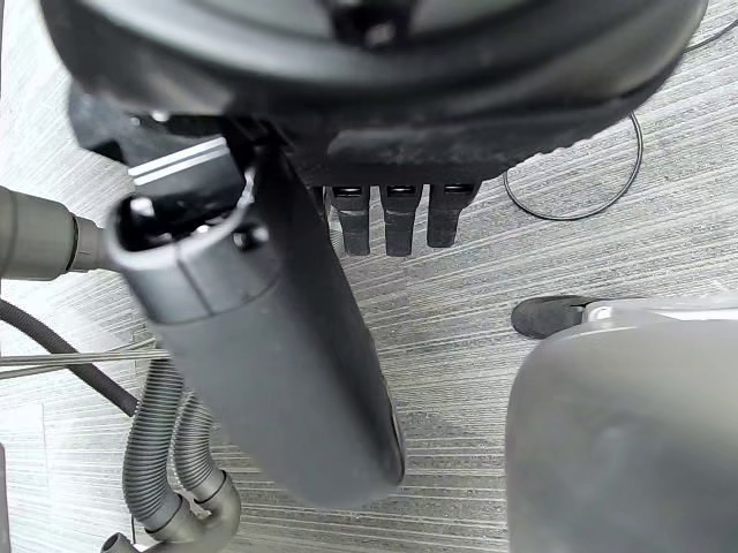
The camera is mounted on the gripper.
What depth does the camera see the spot at pixel [664, 39] at? I need it in inches. Return JSON. Answer: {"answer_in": 1.7}
Work out whether the spot at pixel [677, 91] or the spot at pixel [341, 522] is the more distant one. Return JSON. Answer: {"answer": "spot at pixel [341, 522]"}
Could you estimate how far the spot at pixel [492, 393] is from the camera? I need it in inches. Return JSON. Answer: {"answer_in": 22.9}
Using depth, how far is the spot at pixel [492, 393] from the spot at pixel [205, 389]? I need it in inches. Return JSON. Answer: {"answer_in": 23.5}
For the log: distance between the spot at pixel [677, 91] and the spot at pixel [61, 413]? I need it in inches. Return JSON. Answer: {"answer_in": 72.0}
I'd like the distance from the camera to the spot at pixel [329, 464]. I need it in inches. Return JSON. Answer: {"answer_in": 2.7}
